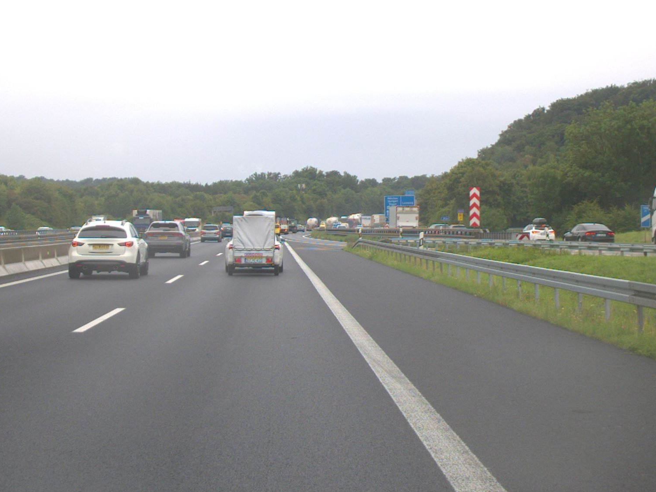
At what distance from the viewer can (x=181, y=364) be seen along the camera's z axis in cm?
1624

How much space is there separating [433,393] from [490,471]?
3.90m

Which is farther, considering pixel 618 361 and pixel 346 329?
pixel 346 329

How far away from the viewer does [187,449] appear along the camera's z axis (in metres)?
9.97

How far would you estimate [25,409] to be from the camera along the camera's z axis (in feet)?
40.2

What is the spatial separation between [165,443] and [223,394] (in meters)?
2.82

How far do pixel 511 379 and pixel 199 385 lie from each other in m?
3.19

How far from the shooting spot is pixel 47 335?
65.8 ft

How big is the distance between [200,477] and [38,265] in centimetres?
3771

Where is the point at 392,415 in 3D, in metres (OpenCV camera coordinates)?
(0.51, 1.35, 11.95)

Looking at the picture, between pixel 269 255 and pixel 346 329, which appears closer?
pixel 346 329

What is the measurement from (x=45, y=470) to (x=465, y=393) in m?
5.46

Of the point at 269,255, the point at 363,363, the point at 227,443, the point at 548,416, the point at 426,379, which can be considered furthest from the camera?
the point at 269,255

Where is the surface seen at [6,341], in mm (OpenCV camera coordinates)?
(-4092, 1206, 18884)

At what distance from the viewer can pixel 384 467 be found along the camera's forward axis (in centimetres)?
966

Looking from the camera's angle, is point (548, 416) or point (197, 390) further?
point (197, 390)

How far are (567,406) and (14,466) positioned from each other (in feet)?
16.9

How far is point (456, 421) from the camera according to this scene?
11.7 meters

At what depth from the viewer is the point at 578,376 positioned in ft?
50.1

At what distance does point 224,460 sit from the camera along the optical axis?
374 inches

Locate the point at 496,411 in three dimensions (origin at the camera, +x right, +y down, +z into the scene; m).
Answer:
(1.39, 1.36, 12.36)

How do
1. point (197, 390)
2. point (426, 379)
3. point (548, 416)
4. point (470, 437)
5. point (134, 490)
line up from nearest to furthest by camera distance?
1. point (134, 490)
2. point (470, 437)
3. point (548, 416)
4. point (197, 390)
5. point (426, 379)

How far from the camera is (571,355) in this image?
17764 mm
